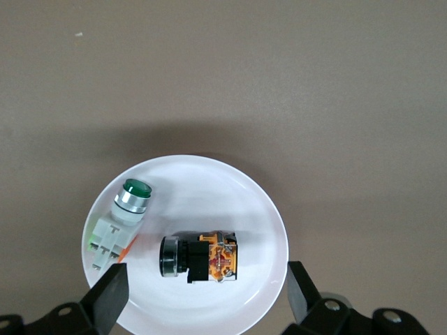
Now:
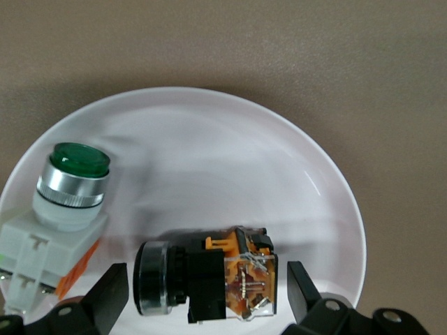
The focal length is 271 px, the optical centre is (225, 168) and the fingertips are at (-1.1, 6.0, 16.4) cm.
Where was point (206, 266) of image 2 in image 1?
[199, 250]
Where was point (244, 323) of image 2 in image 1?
[218, 284]
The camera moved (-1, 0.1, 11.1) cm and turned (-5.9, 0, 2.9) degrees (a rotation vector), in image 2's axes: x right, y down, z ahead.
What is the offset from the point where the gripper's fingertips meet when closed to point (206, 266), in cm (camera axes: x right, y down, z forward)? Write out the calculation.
Same point in image 1: (199, 250)
Lens distortion: small
Corrected for the turn = (199, 250) rotated by (5.9, 0, -2.9) degrees = (203, 222)
Shift in y = 222 − 266 = -44 px
Pixels from centre = 222 − 168 = 54 px
Depth = (focal length × move down − pixels from centre × move ahead) ÷ shift = (271 × 0.1 − 54 × 11.1) ÷ (-44) = (27.1 − 599.4) ÷ (-44) = -572.3 ÷ (-44) = 13.0 cm
Right of the camera = (x − centre x) × depth ÷ focal length = (206 − 225) × 13.0 ÷ 271 = -0.9 cm
Down from the camera = (y − centre y) × depth ÷ focal length = (266 − 168) × 13.0 ÷ 271 = 4.7 cm
Offset = (right, down, depth) − fingertips = (-0.9, 4.7, 13.0) − (-1.1, 6.0, 16.4) = (0.2, -1.3, -3.4) cm
Between the fingers? maybe
